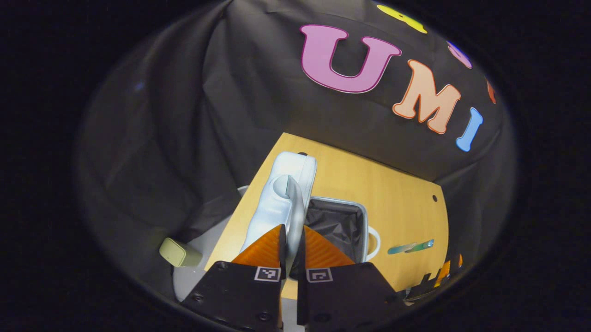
the spot at (415, 125)-to-spot at (193, 163) depth gap: 0.20 m.
depth reading for the spot at (226, 196): 0.96 m.
farther from camera (the teal tube at (400, 249) vs the spot at (231, 199)): The spot at (231, 199).
the spot at (208, 190) distance to camera: 0.82 m.
closer to viewer the spot at (201, 194) vs the spot at (327, 163): The spot at (327, 163).
